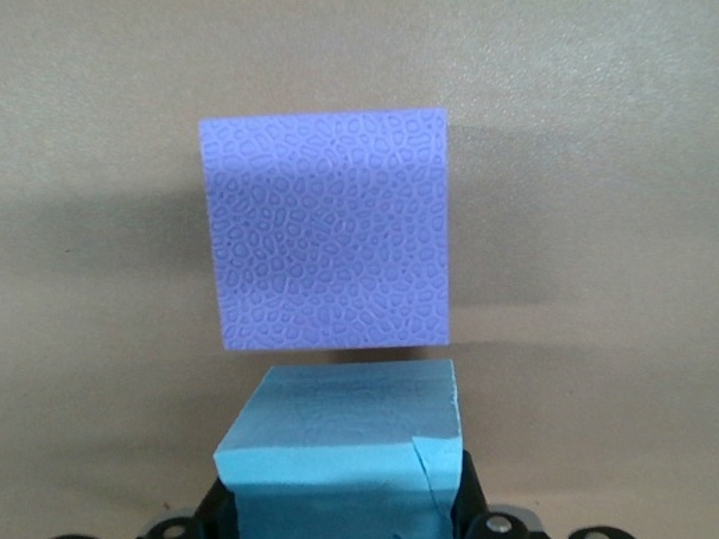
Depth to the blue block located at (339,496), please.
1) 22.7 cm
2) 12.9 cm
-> 2
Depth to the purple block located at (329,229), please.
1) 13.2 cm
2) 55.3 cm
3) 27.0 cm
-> 1
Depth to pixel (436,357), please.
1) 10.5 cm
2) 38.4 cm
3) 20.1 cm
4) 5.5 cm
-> 3
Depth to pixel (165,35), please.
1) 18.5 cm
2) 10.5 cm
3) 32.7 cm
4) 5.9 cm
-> 1
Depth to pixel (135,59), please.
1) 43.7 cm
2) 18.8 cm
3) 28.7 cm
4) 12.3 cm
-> 2
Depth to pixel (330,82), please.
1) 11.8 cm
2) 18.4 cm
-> 2
